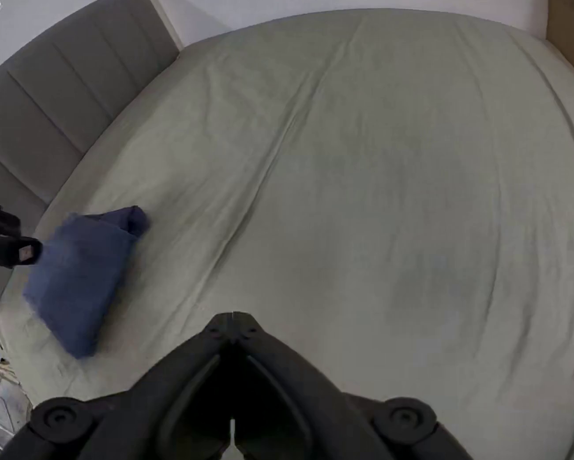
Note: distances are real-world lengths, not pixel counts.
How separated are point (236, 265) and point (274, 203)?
3.09 inches

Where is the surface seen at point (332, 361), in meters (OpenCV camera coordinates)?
(0.039, 0.103, 0.181)

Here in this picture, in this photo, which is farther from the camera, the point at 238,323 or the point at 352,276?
the point at 352,276

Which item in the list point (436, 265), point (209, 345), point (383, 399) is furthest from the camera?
point (436, 265)

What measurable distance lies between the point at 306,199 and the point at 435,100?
25.9cm

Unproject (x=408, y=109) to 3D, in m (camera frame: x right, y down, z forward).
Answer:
(0.177, -0.159, 0.302)

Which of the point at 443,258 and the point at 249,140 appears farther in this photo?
the point at 249,140

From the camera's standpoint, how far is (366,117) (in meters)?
0.310

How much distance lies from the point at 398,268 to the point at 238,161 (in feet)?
0.754

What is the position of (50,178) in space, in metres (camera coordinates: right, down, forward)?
(-0.568, -0.120, 0.409)

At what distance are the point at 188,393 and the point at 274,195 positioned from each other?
23.7cm

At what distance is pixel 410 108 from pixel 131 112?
656 mm

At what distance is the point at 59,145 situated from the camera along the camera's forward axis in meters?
0.417

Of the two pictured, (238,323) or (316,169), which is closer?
(238,323)

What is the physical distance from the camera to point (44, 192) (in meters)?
0.399

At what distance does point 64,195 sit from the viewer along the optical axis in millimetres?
416

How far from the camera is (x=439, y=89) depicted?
31.3 centimetres

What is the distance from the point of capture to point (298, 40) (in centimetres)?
51.3

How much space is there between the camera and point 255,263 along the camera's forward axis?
23.9 centimetres

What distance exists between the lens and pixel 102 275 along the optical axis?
22.8 centimetres

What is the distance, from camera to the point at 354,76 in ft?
1.212

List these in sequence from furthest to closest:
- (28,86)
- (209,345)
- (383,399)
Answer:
(28,86) > (383,399) > (209,345)

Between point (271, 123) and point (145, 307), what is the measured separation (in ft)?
0.977
